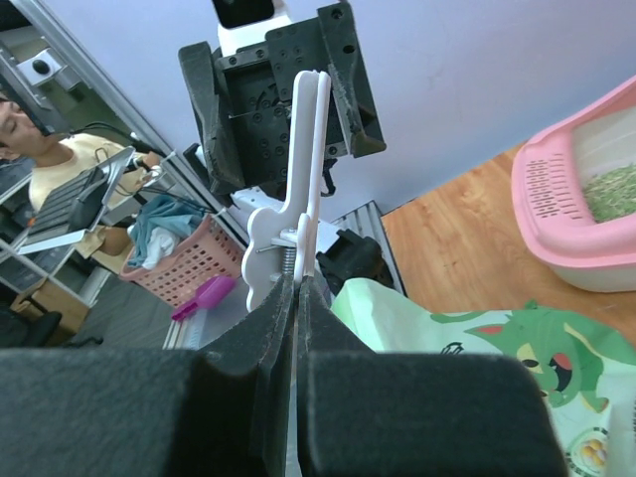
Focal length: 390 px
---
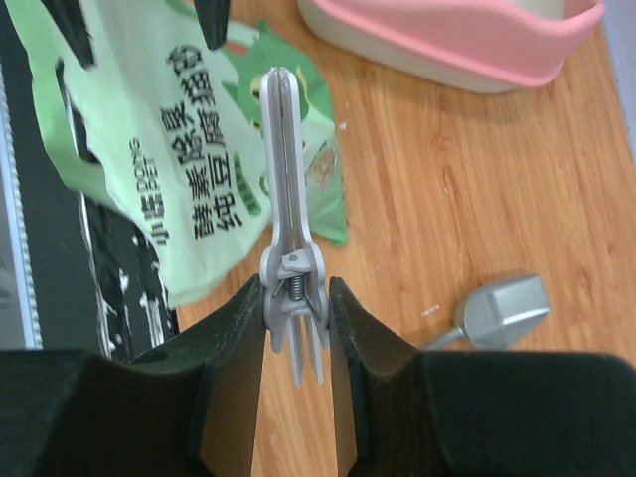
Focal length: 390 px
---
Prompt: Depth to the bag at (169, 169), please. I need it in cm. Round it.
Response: 25

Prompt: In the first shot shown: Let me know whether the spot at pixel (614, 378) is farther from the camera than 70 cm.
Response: Nope.

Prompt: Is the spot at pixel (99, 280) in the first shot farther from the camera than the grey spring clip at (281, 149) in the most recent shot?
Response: Yep.

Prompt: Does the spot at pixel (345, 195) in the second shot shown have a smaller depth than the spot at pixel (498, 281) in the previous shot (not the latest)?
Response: Yep.

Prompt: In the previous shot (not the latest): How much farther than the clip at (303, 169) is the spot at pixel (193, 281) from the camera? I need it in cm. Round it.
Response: 77

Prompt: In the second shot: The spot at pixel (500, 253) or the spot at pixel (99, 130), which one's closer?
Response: spot at pixel (99, 130)

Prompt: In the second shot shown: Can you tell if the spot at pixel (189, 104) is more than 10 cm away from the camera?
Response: Yep.

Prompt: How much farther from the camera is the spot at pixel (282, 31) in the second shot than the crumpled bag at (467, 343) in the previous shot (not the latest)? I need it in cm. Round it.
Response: 12

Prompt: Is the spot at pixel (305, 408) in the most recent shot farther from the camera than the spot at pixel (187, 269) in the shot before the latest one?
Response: Nope.

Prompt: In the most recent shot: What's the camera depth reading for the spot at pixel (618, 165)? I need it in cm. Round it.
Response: 59

